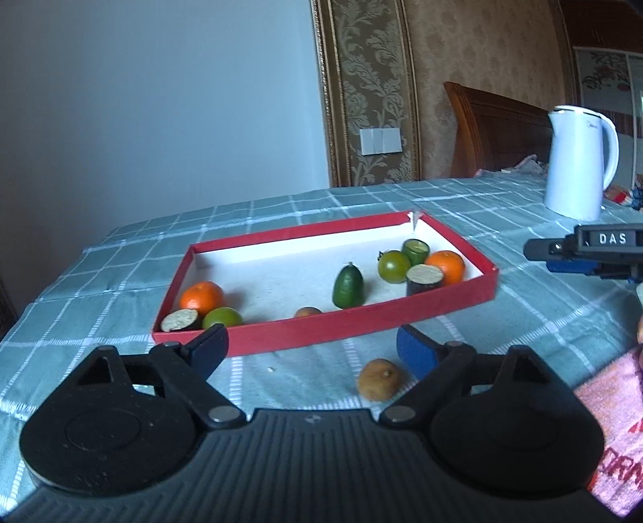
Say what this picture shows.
It shows a shallow box holding some round and cut produce on a cloth-covered surface, seen from behind a black gripper.
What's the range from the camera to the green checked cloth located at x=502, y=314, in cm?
roughly 23.2 centimeters
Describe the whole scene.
A red-edged box with a white inside sits on a blue-green checked cloth, holding orange and green produce, with a brown roundish item lying outside it. A light-coloured jug with a handle stands at the right, near a dark wooden headboard. Behind are a plain pale wall and a patterned panel with a gold-coloured frame, while black gripper parts fill the front.
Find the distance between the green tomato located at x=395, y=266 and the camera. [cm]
roughly 29.5 centimeters
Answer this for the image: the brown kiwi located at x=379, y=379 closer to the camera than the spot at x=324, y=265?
yes
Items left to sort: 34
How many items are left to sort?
34 items
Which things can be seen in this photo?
A shallow box with fruit and vegetable pieces, a checked cloth, a kettle or pitcher, a pink cloth, a wooden headboard and black gripper parts.
